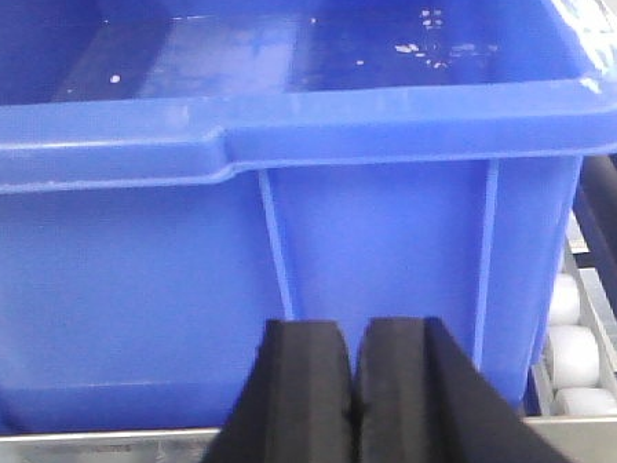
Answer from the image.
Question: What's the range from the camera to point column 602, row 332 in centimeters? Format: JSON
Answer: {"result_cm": 35.8}

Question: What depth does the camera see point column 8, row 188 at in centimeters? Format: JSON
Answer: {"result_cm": 19.1}

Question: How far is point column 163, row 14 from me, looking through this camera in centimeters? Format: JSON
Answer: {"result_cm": 64.0}

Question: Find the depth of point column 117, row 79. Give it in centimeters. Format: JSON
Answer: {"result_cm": 56.2}

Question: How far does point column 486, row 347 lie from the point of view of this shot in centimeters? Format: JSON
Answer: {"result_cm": 26.1}

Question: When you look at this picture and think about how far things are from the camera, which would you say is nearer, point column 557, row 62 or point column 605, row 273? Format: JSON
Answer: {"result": "point column 557, row 62"}

